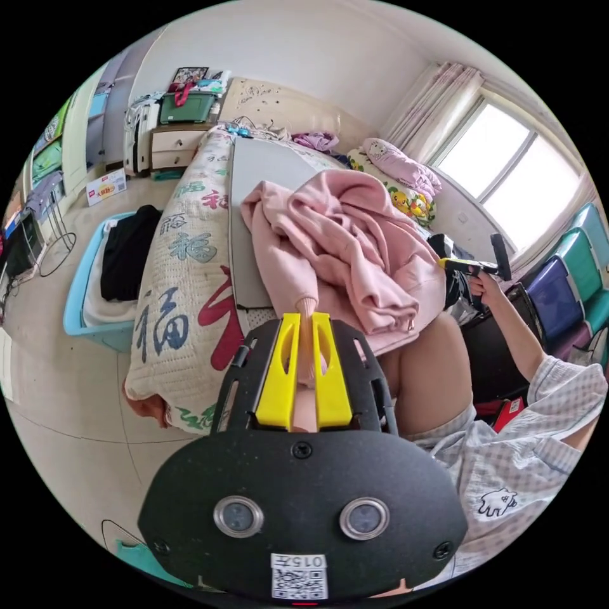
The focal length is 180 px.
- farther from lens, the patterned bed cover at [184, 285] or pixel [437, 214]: pixel [437, 214]
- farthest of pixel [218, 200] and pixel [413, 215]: pixel [413, 215]
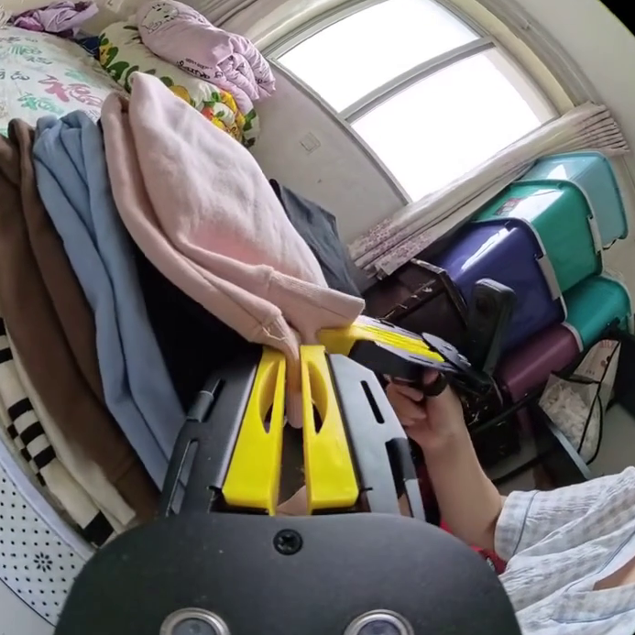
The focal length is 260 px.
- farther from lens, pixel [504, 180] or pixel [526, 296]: pixel [504, 180]
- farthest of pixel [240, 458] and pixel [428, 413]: pixel [428, 413]
